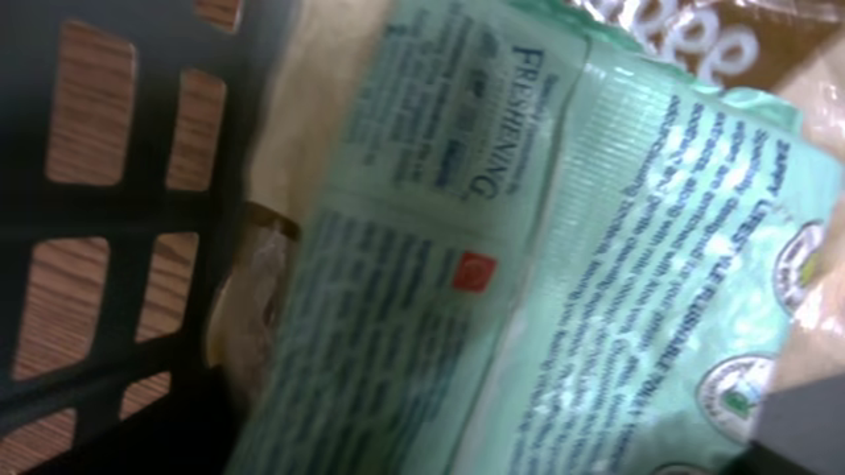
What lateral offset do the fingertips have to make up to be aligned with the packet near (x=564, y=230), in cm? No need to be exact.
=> right by 2 centimetres
